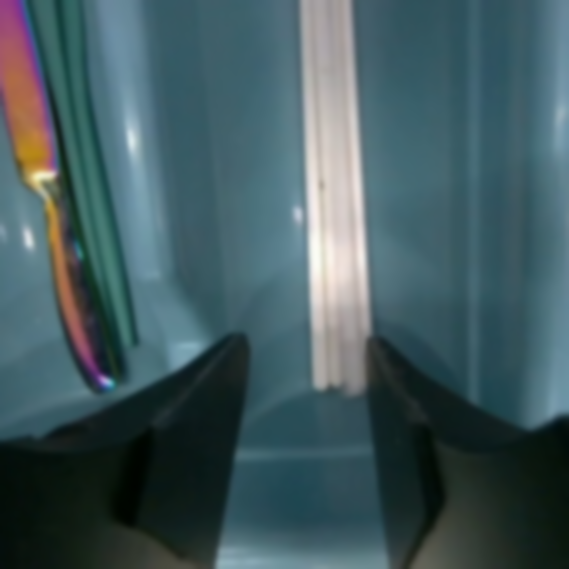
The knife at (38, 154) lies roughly 0.141 m from the fingertips.
